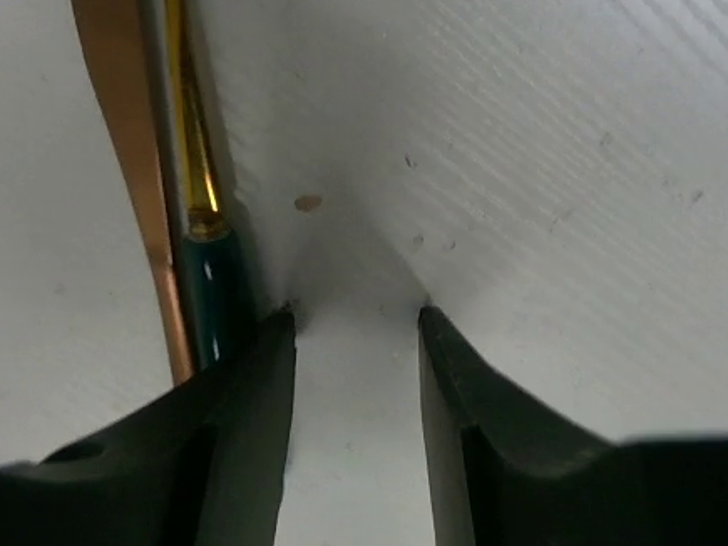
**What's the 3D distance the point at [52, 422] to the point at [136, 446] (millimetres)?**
113 mm

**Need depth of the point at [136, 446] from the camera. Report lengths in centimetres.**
7.8 cm

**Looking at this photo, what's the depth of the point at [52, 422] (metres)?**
0.175 m

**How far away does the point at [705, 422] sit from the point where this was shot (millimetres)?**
162 mm

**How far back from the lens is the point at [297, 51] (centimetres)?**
12.0 cm

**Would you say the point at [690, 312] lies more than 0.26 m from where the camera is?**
no

